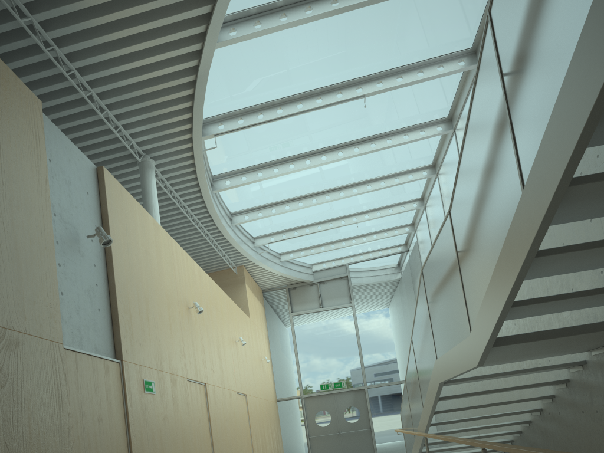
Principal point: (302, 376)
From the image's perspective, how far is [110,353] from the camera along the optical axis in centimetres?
490

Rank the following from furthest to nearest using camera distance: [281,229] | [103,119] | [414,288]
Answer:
[414,288] > [281,229] > [103,119]

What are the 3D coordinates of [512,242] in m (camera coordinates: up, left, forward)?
(0.71, -1.12, 2.66)

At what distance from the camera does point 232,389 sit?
9694 millimetres

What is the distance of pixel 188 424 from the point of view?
6729mm

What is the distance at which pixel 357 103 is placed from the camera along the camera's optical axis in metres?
7.87

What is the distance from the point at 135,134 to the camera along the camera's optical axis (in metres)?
6.72

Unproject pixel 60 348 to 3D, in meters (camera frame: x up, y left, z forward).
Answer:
(0.22, 1.89, 3.91)

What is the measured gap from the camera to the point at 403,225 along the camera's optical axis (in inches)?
549

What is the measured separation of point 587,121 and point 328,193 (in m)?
9.49

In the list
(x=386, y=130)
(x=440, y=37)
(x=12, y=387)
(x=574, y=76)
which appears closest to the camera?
(x=574, y=76)

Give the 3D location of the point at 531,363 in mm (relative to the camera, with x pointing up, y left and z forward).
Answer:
(184, -3126, 6837)

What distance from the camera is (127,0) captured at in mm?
4727

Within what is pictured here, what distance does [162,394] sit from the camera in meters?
5.94

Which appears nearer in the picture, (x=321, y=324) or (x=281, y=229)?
(x=281, y=229)

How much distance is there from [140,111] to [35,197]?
308cm

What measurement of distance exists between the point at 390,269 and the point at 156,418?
38.1 feet

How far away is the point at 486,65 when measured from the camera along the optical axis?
2.71m

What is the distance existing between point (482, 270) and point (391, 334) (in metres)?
12.3

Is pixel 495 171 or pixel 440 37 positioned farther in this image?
pixel 440 37

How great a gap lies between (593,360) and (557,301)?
8.23 feet

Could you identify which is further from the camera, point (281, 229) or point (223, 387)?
point (281, 229)

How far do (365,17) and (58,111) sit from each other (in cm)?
388
